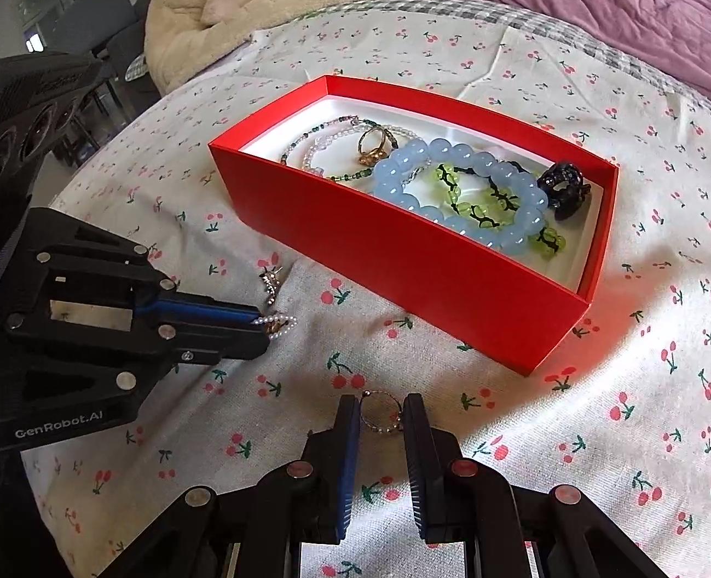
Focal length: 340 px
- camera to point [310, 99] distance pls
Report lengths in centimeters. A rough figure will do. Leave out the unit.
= 19
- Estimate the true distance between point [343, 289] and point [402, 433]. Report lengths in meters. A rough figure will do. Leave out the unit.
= 0.07
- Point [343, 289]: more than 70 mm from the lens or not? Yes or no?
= yes
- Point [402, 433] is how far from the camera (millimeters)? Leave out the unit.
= 121
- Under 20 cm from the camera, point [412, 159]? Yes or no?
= yes
